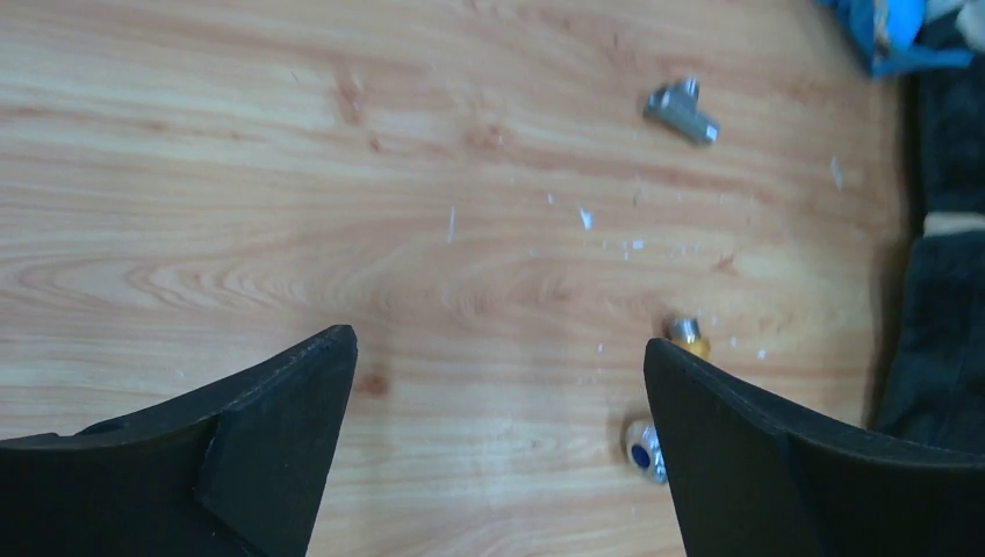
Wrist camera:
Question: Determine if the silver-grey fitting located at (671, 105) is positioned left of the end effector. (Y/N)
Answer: N

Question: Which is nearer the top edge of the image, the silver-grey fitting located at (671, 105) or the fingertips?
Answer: The silver-grey fitting located at (671, 105) is closer to the top edge than the fingertips.

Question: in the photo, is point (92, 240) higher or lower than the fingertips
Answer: Point (92, 240) is higher in the photo.

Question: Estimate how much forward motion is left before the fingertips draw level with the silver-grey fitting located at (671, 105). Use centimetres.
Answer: Around 24.7 cm forward.

